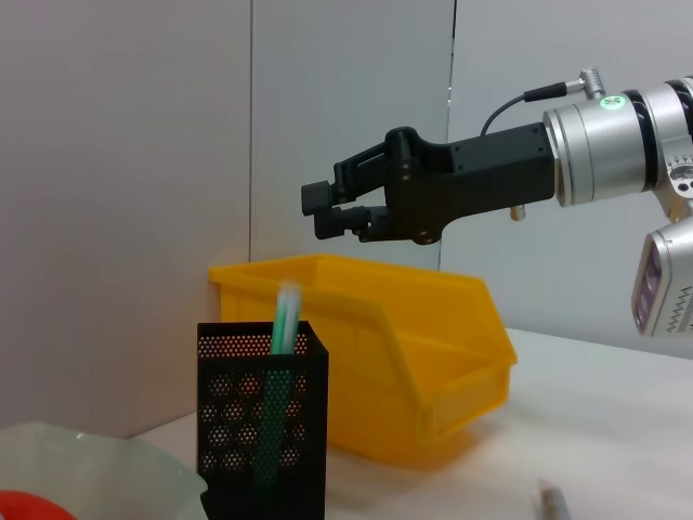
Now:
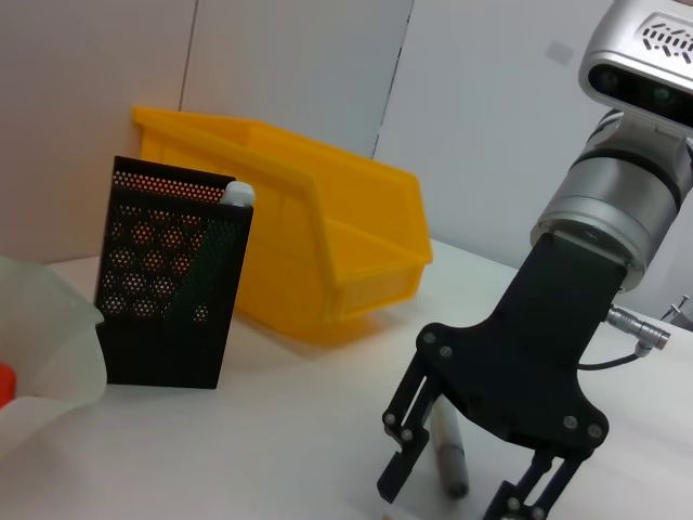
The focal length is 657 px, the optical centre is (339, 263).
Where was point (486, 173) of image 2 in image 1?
[557, 255]
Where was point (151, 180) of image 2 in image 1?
[232, 339]
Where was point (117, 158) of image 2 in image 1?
[200, 325]
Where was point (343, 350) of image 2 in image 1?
[445, 470]
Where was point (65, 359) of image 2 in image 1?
out of view
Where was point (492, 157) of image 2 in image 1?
[559, 238]
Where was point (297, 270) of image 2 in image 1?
[382, 397]
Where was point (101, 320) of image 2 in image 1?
[205, 488]
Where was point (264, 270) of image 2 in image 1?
[351, 401]
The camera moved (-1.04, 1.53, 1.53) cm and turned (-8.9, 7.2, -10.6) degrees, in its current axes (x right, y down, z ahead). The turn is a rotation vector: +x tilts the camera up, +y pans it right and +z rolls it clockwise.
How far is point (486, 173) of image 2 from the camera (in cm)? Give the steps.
Same point in image 1: (557, 255)
Lens distortion: small
Corrected for the turn = (557, 255) rotated by (8.9, -7.2, 10.6) degrees = (478, 186)
Disparity in y = 186 - 173 = 13 px
Pixels from centre = 186 - 263 = -77 px
Depth = (focal length · move down - pixels from centre · move ahead) / disparity = (657 · 1.53 - (-77) · 1.53) / 13 = (1005.21 - (-117.81)) / 13 = 1123.02 / 13 = 86.4 cm
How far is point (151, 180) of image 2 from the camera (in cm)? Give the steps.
Same point in image 1: (232, 339)
Lens distortion: small
Corrected for the turn = (232, 339) rotated by (8.9, -7.2, 10.6) degrees = (143, 208)
Disparity in y = 208 - 180 = 28 px
Pixels from centre = 208 - 263 = -55 px
Depth = (focal length · move down - pixels from centre · move ahead) / disparity = (657 · 1.53 - (-55) · 1.53) / 28 = (1005.21 - (-84.15)) / 28 = 1089.36 / 28 = 38.9 cm
